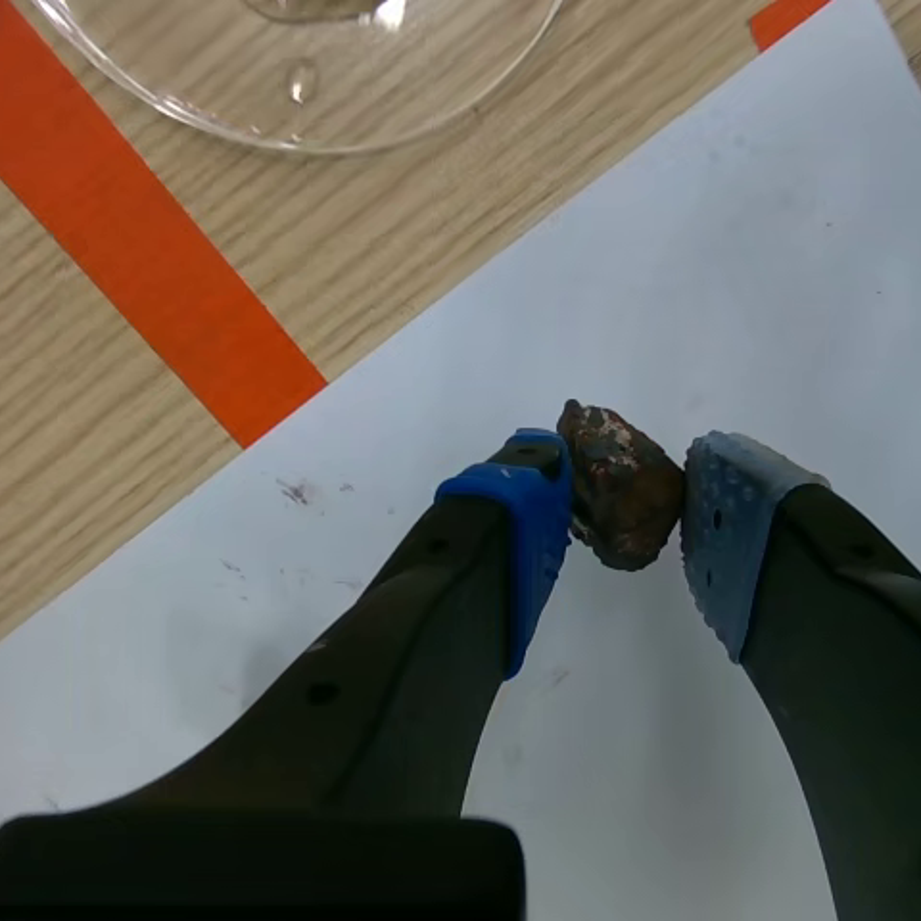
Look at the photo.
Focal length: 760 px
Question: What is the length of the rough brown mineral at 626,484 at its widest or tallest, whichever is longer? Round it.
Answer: 3 cm.

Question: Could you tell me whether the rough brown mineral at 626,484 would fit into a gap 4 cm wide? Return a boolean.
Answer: True

